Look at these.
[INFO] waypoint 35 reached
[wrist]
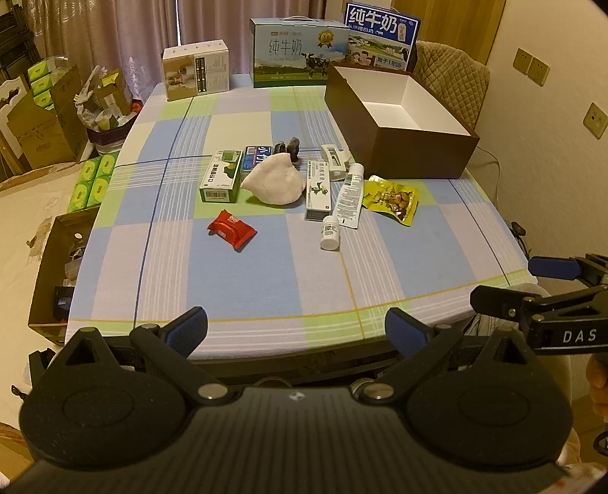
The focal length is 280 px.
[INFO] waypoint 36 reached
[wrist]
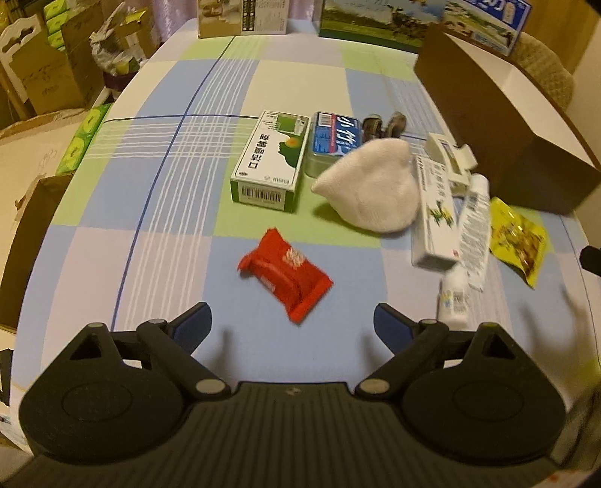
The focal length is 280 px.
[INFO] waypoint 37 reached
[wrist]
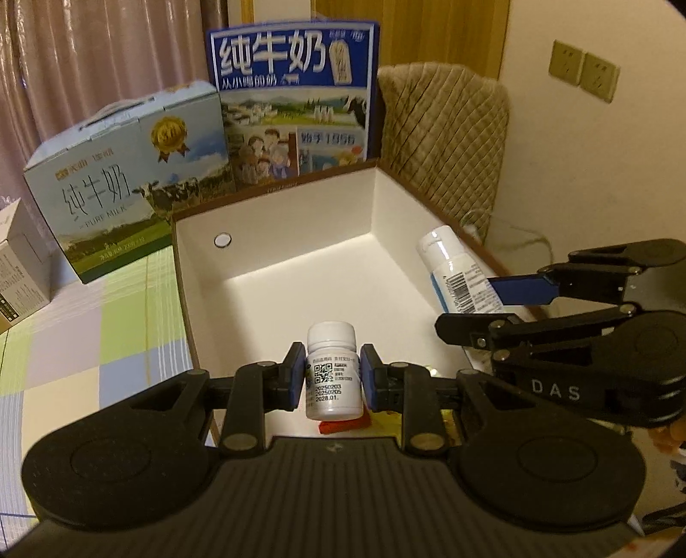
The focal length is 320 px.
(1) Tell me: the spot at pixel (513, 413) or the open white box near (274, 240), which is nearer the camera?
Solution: The spot at pixel (513, 413).
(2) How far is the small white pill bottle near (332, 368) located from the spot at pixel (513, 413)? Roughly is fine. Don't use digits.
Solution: Nine centimetres.
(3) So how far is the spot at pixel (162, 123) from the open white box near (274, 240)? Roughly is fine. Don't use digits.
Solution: Twenty centimetres.
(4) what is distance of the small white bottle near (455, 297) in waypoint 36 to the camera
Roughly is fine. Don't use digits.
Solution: Twenty centimetres.
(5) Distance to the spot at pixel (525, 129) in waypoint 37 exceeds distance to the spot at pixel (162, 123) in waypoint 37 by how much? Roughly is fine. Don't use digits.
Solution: Thirty-three centimetres.
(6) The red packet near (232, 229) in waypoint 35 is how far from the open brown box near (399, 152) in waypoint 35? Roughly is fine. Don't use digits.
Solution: Thirty-two centimetres.
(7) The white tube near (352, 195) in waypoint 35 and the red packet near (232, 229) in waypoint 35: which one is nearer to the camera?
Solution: The red packet.
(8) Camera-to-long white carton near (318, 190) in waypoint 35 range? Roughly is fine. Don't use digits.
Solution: Forty-five centimetres.
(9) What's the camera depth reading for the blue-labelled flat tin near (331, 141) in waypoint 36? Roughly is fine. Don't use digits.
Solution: Twenty-six centimetres.
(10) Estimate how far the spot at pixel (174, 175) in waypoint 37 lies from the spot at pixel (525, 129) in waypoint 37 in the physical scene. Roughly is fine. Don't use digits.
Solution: Seventy-seven centimetres.
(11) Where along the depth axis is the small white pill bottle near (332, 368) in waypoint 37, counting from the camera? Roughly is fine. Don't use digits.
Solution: Fourteen centimetres.
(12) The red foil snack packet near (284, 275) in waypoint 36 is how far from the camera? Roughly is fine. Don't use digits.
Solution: Twenty centimetres.
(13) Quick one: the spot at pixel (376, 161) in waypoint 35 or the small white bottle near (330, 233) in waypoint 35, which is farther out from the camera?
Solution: The spot at pixel (376, 161) in waypoint 35.
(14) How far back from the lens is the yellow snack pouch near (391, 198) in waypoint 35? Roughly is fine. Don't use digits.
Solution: Forty-seven centimetres.
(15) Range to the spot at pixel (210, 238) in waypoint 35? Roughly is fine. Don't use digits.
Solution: Forty-one centimetres.
